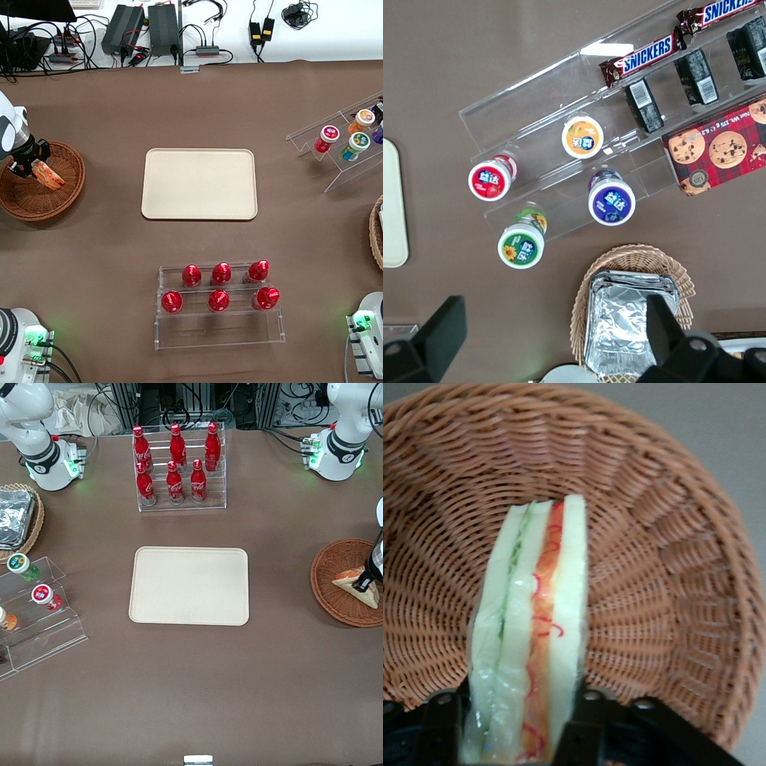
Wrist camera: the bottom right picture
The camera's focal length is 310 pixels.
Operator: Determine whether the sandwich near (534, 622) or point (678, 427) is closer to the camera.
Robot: sandwich near (534, 622)
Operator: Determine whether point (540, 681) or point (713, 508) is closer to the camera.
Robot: point (540, 681)
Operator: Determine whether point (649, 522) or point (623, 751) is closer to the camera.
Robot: point (623, 751)
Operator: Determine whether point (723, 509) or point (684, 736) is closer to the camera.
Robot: point (684, 736)
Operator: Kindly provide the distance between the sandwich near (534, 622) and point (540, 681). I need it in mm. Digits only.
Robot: 24
